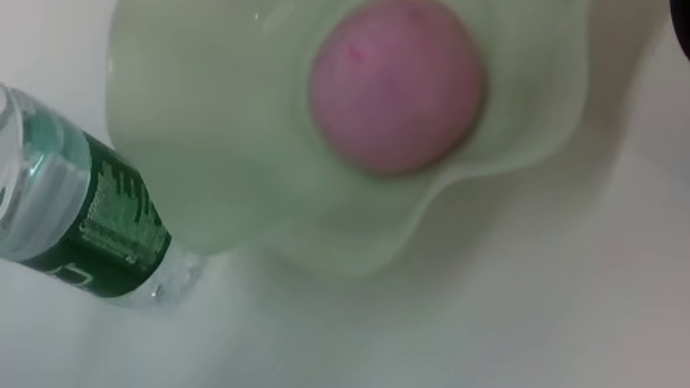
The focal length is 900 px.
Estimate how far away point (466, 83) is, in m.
0.327
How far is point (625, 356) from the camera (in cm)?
30.2
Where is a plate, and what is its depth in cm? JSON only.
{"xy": [222, 170], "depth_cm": 37.3}
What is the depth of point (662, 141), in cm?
31.3
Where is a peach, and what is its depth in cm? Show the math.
Position in the image: (397, 82)
Opposite edges: (323, 134), (470, 36)
Size in pixels = sqrt((470 - 323)**2 + (134 - 36)**2) = 177 px
Real size ~ 6.4 cm
Distance from the camera = focal length * real size / size in pixels = 900 * 6.4 / 177 = 32.5 cm
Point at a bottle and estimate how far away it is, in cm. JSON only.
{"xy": [14, 170], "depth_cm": 31.7}
